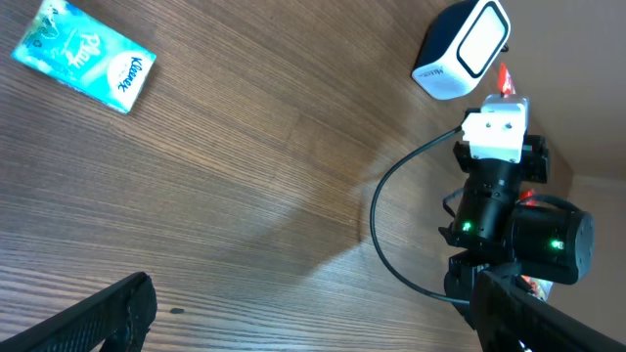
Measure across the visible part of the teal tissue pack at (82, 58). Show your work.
Real span ≈ 5.0 cm
Edges: (69, 85), (100, 23)
Span in the image = √((100 - 69)² + (85 - 23)²) = 69 px
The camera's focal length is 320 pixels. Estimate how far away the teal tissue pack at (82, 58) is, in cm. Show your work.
Distance = focal length × real span / span in the image = 320 × 5.0 / 69 = 23.2 cm
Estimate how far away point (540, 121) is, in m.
0.740
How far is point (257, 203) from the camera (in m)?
0.348
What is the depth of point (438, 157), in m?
0.531
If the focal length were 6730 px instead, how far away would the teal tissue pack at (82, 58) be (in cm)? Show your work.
Distance = focal length × real span / span in the image = 6730 × 5.0 / 69 = 487.7 cm
